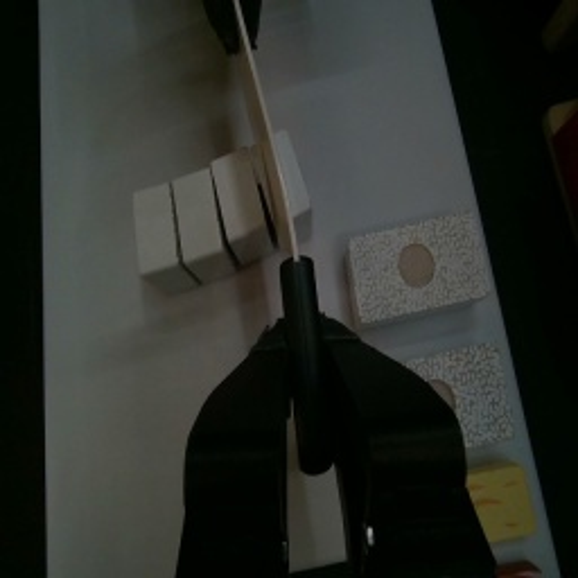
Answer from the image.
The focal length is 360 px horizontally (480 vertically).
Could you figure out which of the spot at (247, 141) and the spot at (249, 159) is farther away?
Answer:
the spot at (247, 141)
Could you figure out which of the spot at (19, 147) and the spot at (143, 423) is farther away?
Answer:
the spot at (19, 147)
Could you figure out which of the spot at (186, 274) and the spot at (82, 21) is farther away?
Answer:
the spot at (82, 21)
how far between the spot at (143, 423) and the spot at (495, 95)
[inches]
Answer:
roughly 10.7 inches
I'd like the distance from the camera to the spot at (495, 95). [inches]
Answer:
roughly 9.1 inches
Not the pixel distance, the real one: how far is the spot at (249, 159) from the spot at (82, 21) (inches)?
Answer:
roughly 7.3 inches
